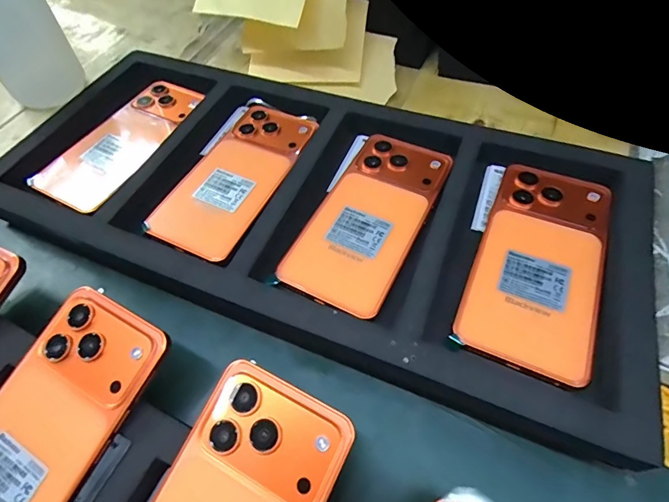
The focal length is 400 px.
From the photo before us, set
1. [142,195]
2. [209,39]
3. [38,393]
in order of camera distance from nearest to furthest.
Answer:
1. [38,393]
2. [142,195]
3. [209,39]

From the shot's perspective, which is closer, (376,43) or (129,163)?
(129,163)

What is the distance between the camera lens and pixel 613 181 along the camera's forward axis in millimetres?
300

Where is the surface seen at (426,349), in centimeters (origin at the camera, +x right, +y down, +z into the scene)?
(5.1, 5.5, 22.5)

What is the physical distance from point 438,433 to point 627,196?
212mm

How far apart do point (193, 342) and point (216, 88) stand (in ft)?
0.77

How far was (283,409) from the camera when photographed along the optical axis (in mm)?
199

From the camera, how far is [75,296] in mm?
241

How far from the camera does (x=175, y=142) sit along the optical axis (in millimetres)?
333

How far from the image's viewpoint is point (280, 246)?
0.914 feet

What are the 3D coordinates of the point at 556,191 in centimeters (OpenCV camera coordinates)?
(16.2, -4.4, 29.7)

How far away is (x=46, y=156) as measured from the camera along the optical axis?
13.81 inches

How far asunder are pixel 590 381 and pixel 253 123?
0.31m

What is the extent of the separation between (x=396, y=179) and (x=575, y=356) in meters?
0.17

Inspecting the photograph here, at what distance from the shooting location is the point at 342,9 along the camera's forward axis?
0.36 m

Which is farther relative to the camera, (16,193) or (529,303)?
(16,193)

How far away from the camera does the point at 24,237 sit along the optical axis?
1.141 ft

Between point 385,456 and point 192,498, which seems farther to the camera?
point 385,456

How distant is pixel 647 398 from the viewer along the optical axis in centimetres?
21.1

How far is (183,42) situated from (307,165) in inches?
11.90

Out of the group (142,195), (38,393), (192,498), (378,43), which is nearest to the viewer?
(192,498)

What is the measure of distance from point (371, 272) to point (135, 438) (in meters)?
0.17

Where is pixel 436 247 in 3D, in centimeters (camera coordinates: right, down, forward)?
(6.7, -0.2, 26.4)
